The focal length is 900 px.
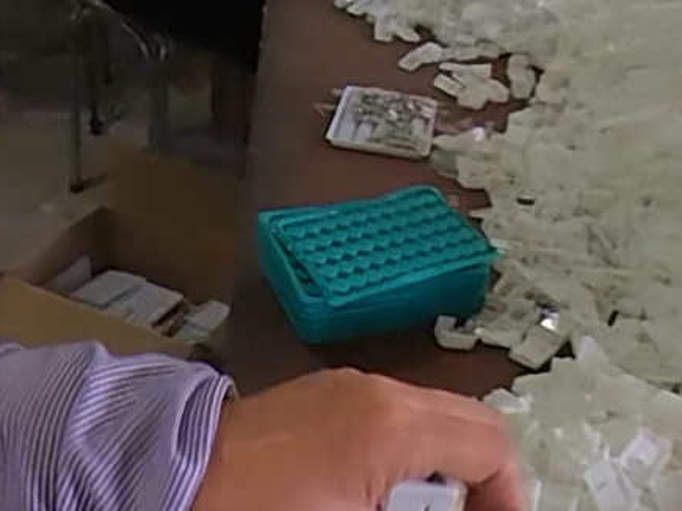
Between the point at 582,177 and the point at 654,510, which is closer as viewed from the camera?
the point at 654,510

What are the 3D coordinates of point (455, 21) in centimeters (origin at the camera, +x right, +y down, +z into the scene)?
(15.2, -31.0, 119.1)

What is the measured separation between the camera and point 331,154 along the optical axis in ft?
2.81

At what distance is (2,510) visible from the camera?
33.6cm

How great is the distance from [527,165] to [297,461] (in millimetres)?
519

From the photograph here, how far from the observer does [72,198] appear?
7.460 feet

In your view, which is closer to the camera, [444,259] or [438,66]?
[444,259]

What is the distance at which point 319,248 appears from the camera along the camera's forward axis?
587 millimetres

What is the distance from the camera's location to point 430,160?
0.82 m

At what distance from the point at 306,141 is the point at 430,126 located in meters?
0.13

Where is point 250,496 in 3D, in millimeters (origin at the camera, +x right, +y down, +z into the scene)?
(-32, 85, 318)

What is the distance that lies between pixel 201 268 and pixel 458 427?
1408mm

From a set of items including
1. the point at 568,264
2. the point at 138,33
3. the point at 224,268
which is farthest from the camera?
the point at 138,33

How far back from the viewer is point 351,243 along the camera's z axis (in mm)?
595

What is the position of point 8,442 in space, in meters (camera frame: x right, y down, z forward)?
(-0.123, 0.069, 0.336)

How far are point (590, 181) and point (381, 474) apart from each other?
1.682 feet

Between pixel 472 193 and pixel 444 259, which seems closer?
pixel 444 259

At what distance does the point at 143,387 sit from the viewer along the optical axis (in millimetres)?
337

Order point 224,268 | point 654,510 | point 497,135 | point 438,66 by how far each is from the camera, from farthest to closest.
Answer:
point 224,268 > point 438,66 > point 497,135 > point 654,510

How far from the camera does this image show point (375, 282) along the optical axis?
568 millimetres

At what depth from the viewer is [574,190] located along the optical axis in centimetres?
77.6

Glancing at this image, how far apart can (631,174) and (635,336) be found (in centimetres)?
18.7
